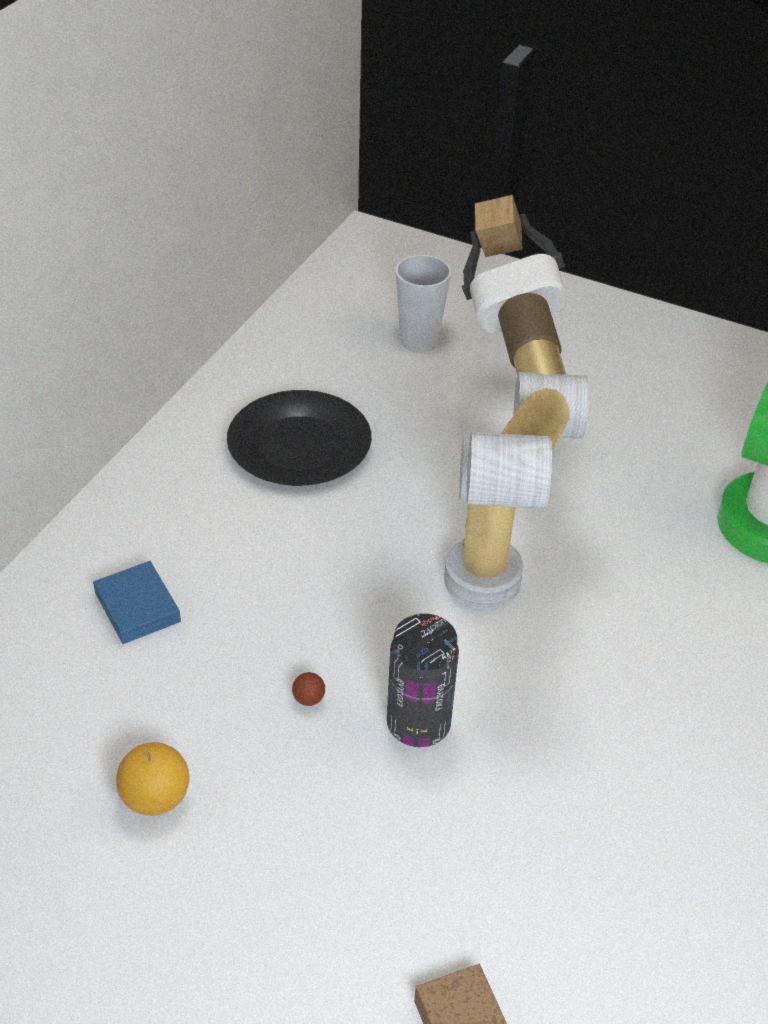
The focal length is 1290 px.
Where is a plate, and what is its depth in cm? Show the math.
Pixel: (299, 437)
Endpoints: (227, 438), (371, 438)
Apparent span = 371 - 227 = 144 px
Actual span: about 17.4 cm
Depth = focal length * actual span / apparent span = 1290 * 17.4 / 144 = 155.9 cm
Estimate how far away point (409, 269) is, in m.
1.677
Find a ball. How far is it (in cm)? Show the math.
Pixel: (308, 689)
Endpoints: (297, 700), (320, 677)
Apparent span = sqrt((320 - 297)^2 + (700 - 677)^2) = 33 px
Actual span: about 3.2 cm
Depth = focal length * actual span / apparent span = 1290 * 3.2 / 33 = 125.1 cm
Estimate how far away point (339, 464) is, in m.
1.533
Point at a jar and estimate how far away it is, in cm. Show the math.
Pixel: (422, 680)
Endpoints: (389, 677), (455, 682)
Apparent span = sqrt((455 - 389)^2 + (682 - 677)^2) = 66 px
Actual span: about 6.2 cm
Depth = focal length * actual span / apparent span = 1290 * 6.2 / 66 = 121.2 cm
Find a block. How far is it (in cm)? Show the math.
Pixel: (498, 226)
Endpoints: (492, 200), (504, 252)
Apparent span = sqrt((504 - 492)^2 + (252 - 200)^2) = 53 px
Actual span: about 6.0 cm
Depth = focal length * actual span / apparent span = 1290 * 6.0 / 53 = 146.0 cm
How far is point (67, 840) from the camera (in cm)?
117.9
